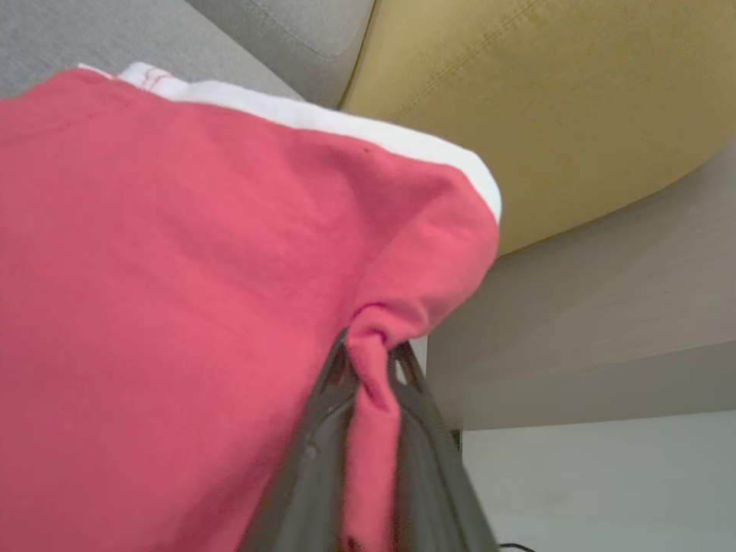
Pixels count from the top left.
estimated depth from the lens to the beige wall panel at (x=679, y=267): 41.3cm.
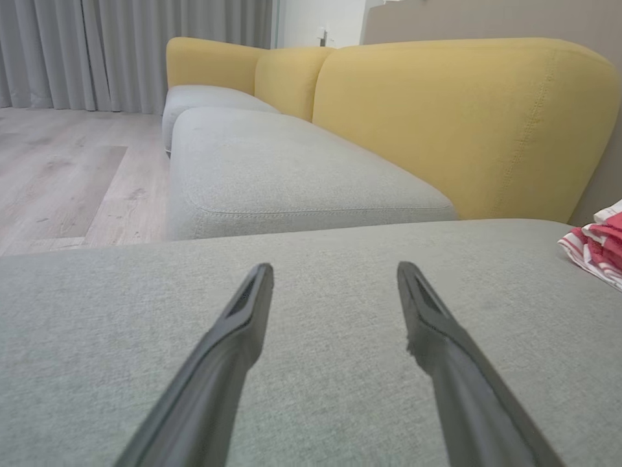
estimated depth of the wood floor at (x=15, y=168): 145.4cm.
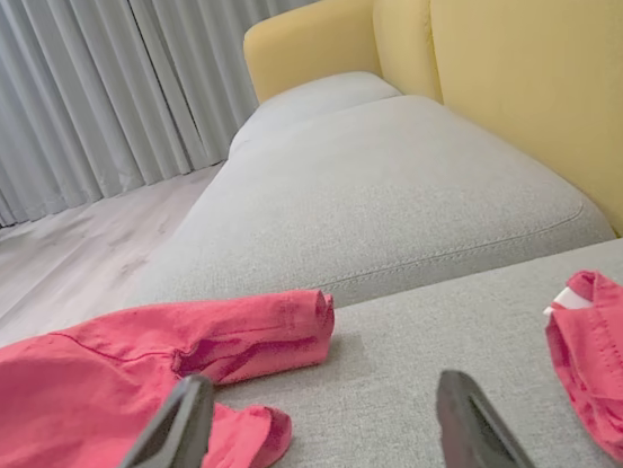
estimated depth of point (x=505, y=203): 58.4cm.
